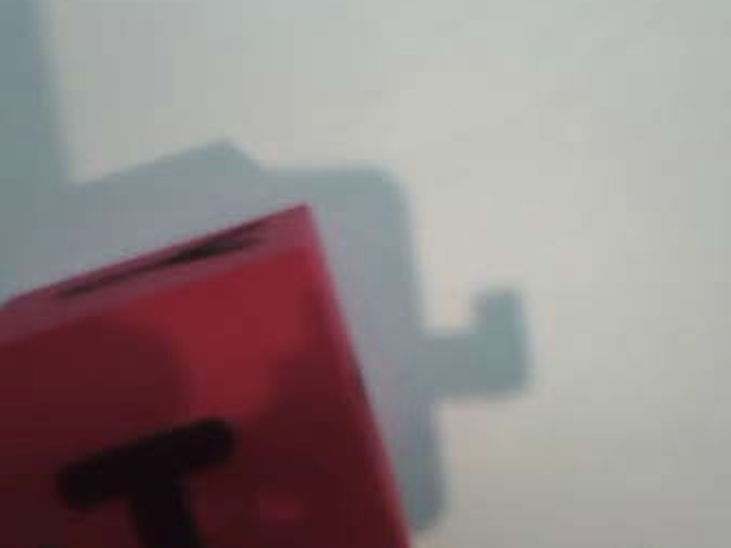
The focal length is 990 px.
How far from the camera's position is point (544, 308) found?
0.582ft

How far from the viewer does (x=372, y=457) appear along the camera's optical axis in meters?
0.13

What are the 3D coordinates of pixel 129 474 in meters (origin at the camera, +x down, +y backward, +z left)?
(0.024, -0.124, 0.028)

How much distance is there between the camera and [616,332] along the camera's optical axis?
0.18 metres

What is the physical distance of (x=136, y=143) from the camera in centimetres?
16.7

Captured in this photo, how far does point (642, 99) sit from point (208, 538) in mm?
104

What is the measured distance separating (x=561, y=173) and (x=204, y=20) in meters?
0.07

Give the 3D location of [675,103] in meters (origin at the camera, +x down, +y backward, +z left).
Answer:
(-0.030, -0.173, -0.056)

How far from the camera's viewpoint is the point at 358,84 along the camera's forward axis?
0.17 meters

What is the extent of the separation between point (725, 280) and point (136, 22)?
4.46 inches

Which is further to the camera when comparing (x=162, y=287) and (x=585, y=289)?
(x=585, y=289)

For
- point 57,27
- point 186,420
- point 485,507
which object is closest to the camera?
point 186,420

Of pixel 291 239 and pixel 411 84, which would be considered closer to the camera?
pixel 291 239

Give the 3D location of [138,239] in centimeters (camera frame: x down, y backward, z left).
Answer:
(-0.6, -17.0, 3.8)

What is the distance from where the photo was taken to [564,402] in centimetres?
18.1

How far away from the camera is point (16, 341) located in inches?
4.74

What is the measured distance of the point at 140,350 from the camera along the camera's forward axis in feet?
0.40

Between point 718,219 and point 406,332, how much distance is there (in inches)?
2.39

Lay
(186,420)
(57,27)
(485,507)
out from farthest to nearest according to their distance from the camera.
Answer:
(485,507) > (57,27) > (186,420)

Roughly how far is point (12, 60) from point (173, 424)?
7.4 centimetres

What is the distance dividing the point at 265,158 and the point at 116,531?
0.224ft

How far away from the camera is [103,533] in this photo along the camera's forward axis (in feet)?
0.41

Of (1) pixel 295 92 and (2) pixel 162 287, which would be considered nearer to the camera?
(2) pixel 162 287
